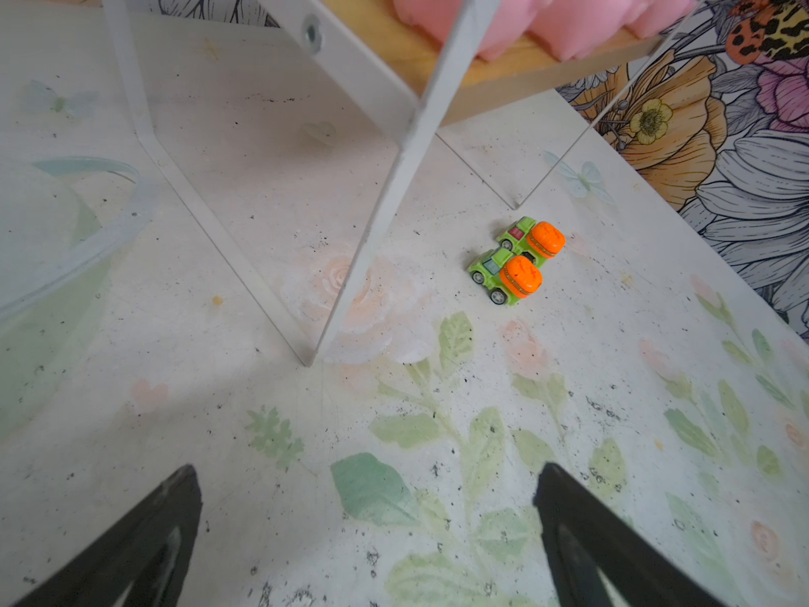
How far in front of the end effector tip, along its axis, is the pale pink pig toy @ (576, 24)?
around 0.085 m

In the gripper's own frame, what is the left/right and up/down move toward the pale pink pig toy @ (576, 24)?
right 0.075 m, up 0.113 m

